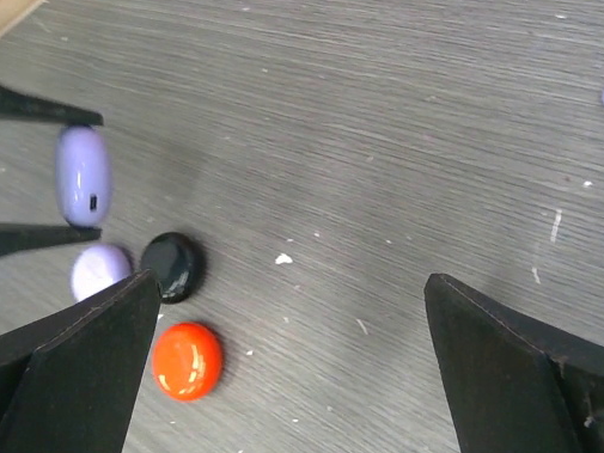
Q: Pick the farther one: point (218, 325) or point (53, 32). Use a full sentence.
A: Between point (53, 32) and point (218, 325), the one that lies farther from the camera is point (53, 32).
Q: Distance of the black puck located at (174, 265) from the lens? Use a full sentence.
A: The camera sees the black puck located at (174, 265) at a depth of 305 mm.
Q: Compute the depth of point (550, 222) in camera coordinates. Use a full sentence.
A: The scene depth at point (550, 222) is 235 mm.
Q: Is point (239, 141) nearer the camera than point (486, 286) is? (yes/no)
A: No
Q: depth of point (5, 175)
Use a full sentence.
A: From the lens, point (5, 175) is about 432 mm away.
